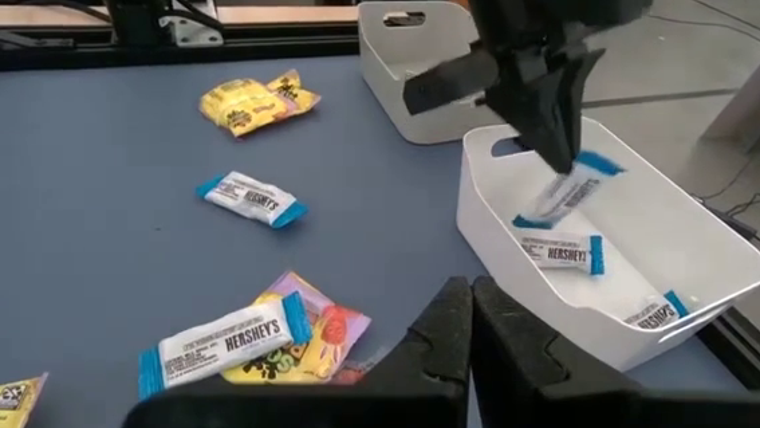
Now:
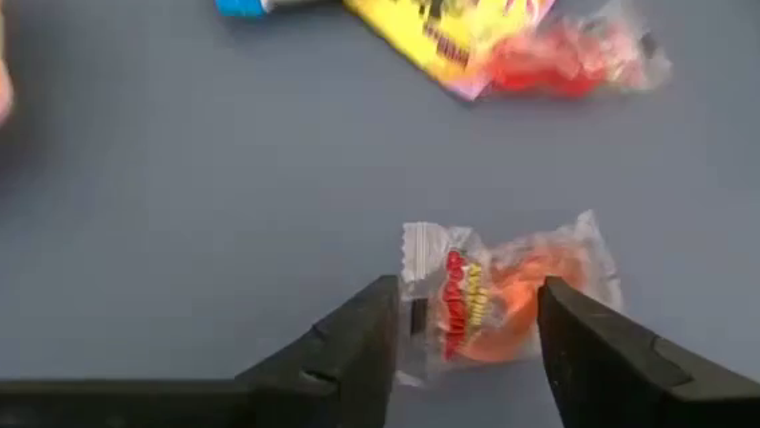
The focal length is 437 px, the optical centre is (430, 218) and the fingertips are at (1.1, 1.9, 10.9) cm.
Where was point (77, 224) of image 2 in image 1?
out of view
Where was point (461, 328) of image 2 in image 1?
out of view
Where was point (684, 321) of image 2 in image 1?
out of view
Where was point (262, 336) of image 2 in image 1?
out of view
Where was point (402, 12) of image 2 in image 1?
[252, 377]
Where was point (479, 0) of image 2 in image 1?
[301, 360]
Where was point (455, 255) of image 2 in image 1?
out of view
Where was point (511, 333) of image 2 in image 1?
out of view
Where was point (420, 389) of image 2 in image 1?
out of view
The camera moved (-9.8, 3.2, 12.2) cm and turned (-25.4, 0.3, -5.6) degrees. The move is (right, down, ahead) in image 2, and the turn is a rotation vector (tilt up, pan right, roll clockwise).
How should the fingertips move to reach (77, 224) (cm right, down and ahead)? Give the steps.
In image 1: out of view, so can't triangulate
Depth by eye ~ 10.5 cm
Right of the camera = (x - centre x) * depth / focal length = (77 - 430) * 10.5 / 437 = -8.5 cm
Down from the camera = (y - centre y) * depth / focal length = (224 - 218) * 10.5 / 437 = 0.1 cm
From the fingertips = (right, down, depth) - fingertips = (-8.5, 0.1, 10.5) - (1.1, 1.9, 10.9) = (-9.6, -1.8, -0.4) cm
If I closed now, would that point be between the fingertips? no
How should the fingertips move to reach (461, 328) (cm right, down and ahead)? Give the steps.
In image 1: out of view, so can't triangulate
Depth by eye ~ 10.7 cm
Right of the camera = (x - centre x) * depth / focal length = (461 - 430) * 10.7 / 437 = 0.8 cm
Down from the camera = (y - centre y) * depth / focal length = (328 - 218) * 10.7 / 437 = 2.7 cm
From the fingertips = (right, down, depth) - fingertips = (0.8, 2.7, 10.7) - (1.1, 1.9, 10.9) = (-0.3, 0.8, -0.2) cm
If I closed now, would that point be between the fingertips? yes
